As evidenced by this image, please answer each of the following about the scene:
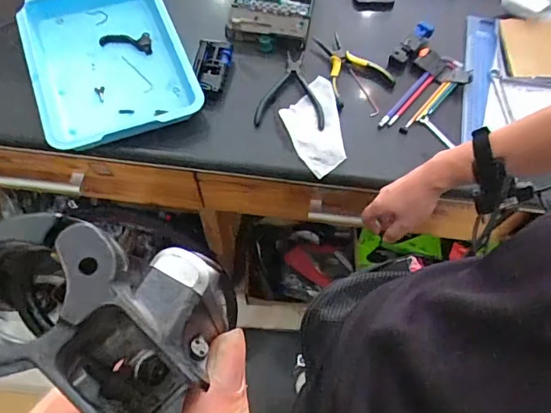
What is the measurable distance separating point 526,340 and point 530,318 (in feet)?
0.04

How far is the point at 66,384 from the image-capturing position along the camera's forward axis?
0.10 m

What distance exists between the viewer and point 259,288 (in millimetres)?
1217

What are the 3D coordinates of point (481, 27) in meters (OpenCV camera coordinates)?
(0.399, -0.347, 0.870)

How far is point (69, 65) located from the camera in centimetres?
76.3

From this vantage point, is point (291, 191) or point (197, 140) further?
point (291, 191)

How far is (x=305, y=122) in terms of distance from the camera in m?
0.73

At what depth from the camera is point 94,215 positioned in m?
1.11

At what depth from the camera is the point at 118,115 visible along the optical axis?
723 mm

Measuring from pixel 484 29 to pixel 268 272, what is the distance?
2.456 feet

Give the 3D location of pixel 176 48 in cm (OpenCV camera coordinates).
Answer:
(-15.9, -25.5, 75.1)

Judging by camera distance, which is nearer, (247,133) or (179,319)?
(179,319)

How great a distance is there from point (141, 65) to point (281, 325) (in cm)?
93.8

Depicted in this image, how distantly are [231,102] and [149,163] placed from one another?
159 millimetres

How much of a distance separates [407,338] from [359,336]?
2.95 inches

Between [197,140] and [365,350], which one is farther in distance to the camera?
[197,140]

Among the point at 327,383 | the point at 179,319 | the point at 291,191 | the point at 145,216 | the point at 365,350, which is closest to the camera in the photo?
the point at 179,319

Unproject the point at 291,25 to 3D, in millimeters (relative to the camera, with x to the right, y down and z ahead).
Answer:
(27, -311, 789)

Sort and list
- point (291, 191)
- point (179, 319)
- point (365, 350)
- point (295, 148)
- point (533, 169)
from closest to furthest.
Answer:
point (179, 319) < point (365, 350) < point (533, 169) < point (295, 148) < point (291, 191)

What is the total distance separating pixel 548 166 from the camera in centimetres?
52.0

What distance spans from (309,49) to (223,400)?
751 millimetres

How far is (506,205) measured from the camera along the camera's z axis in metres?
0.57

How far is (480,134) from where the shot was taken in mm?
563
